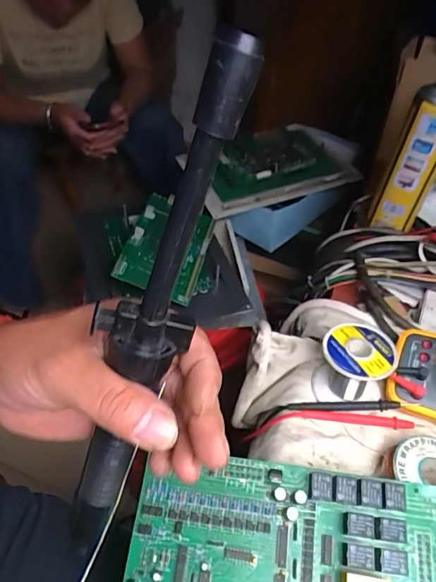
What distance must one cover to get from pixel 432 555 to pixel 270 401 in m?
0.193

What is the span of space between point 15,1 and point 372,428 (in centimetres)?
106.2

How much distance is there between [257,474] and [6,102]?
3.304 ft

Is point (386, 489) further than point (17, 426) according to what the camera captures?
Yes

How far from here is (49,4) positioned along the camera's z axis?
3.125ft

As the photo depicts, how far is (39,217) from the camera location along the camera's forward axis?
46.89 inches

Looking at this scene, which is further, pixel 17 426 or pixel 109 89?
pixel 109 89

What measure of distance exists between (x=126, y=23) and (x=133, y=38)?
0.037 m

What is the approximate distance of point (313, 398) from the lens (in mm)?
444

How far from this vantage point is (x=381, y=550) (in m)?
0.316

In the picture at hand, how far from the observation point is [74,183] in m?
1.453

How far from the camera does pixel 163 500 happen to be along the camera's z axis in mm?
345

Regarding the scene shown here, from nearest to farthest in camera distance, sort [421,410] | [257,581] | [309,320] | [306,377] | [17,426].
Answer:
[17,426] < [257,581] < [421,410] < [306,377] < [309,320]

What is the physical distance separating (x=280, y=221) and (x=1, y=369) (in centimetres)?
66.2

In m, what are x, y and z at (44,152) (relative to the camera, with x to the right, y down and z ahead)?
(-0.522, -0.416, 1.360)

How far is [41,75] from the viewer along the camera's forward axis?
1069 millimetres

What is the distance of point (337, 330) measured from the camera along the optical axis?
16.70 inches

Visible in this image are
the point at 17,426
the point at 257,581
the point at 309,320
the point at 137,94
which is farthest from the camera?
the point at 137,94

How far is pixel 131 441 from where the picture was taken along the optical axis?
208 millimetres

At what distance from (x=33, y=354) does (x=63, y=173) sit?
1.282 meters

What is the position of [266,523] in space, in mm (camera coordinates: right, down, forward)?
(36, 173, 338)

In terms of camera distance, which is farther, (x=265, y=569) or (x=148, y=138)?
(x=148, y=138)

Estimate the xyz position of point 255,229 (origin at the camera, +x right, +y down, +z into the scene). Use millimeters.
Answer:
(70, -113, 838)
